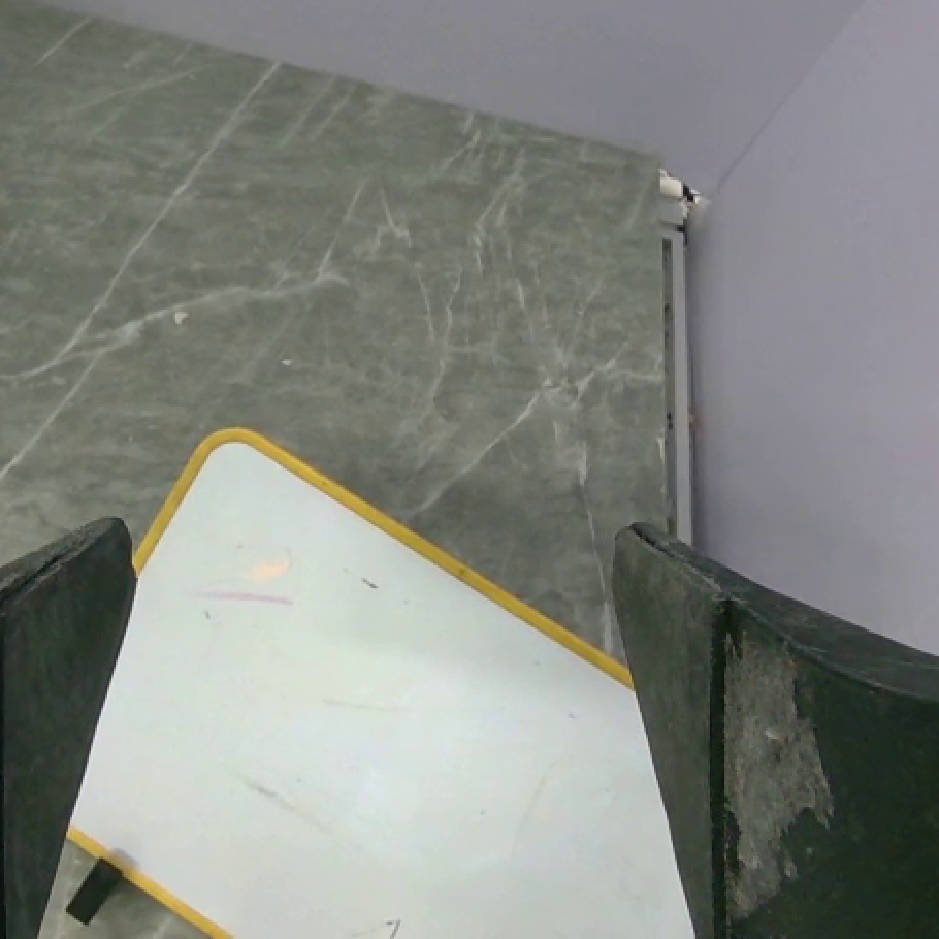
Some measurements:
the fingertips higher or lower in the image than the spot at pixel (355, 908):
higher
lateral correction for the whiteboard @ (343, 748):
left
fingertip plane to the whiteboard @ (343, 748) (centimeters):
3.9
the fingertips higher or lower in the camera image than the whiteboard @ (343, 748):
higher
